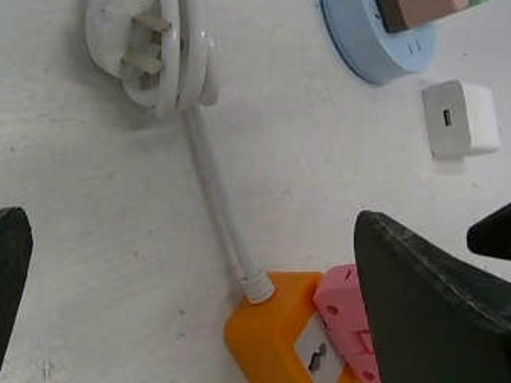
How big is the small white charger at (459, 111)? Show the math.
Real size ≈ 5.8 cm
Edge pixels: (455, 79), (466, 156)
Size in pixels = √((466 - 455)² + (156 - 79)²) = 78 px
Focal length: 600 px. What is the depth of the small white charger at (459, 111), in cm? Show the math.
Distance from the camera = focal length × real size / size in pixels = 600 × 5.8 / 78 = 44.6 cm
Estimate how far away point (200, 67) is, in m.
0.235
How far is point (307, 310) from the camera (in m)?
0.273
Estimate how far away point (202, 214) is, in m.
0.280
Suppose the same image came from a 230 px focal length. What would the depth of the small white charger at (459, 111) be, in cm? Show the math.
Distance from the camera = focal length × real size / size in pixels = 230 × 5.8 / 78 = 17.1 cm
